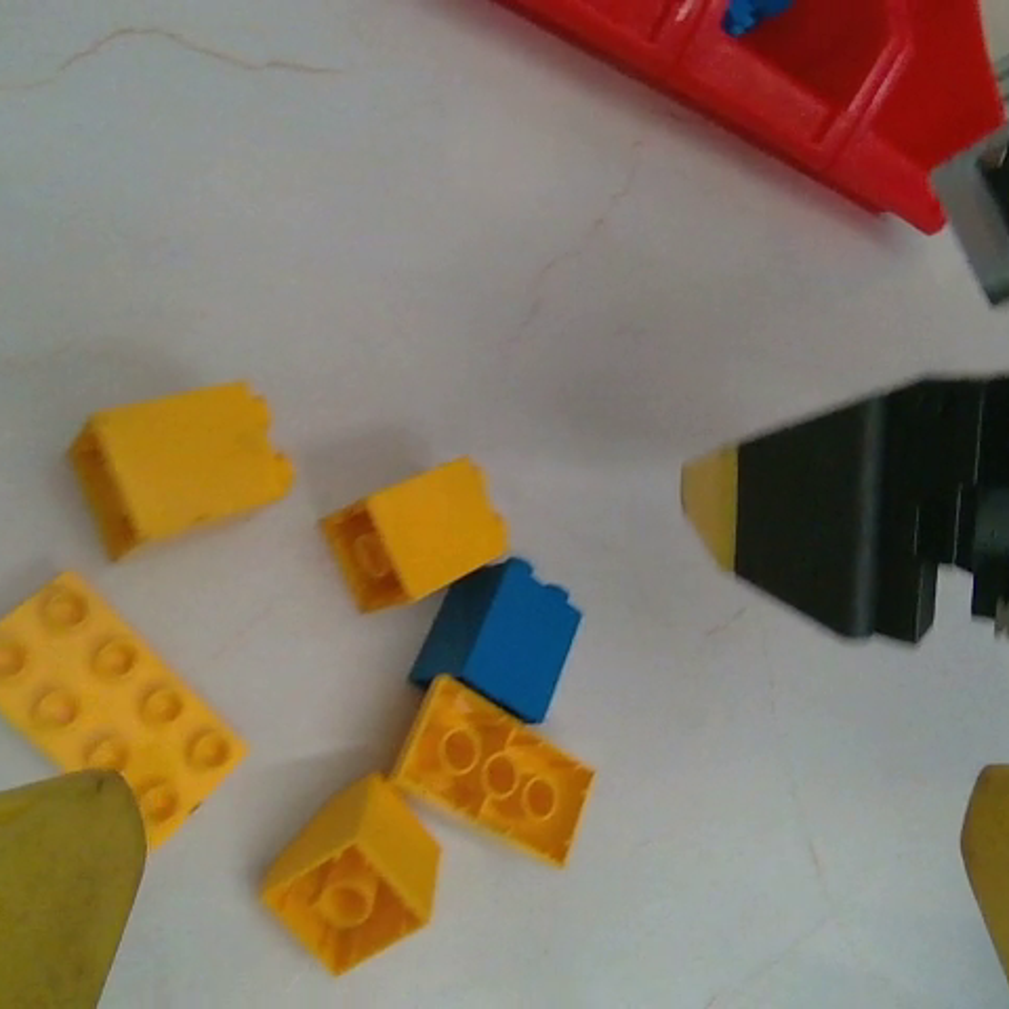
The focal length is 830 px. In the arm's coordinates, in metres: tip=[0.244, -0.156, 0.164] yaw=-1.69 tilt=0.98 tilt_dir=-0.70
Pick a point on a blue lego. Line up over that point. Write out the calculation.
Blue lego: at (505, 625)
Going straight down, the gripper lands at: (182, 792)
Offset right in the image: about 0.080 m
Offset up in the image: about 0.046 m
Image right, in the arm's axes = (cos(yaw), sin(yaw)) = (cos(-1.69), sin(-1.69)) = (-0.119, -0.993)
Image up, in the arm's axes = (-sin(yaw), cos(yaw)) = (0.993, -0.119)
Move = offset right * image right + offset up * image up = 0.080 * (-0.119, -0.993) + 0.046 * (0.993, -0.119) = (0.036, -0.085) m
Target = tip + move = (0.244, -0.156) + (0.036, -0.085) = (0.280, -0.241) m
Length of the move = sqrt(0.036^2 + (-0.085)^2) = 0.092 m
Already lined up (within 0.02 m)? 0.092 >= 0.02, so no
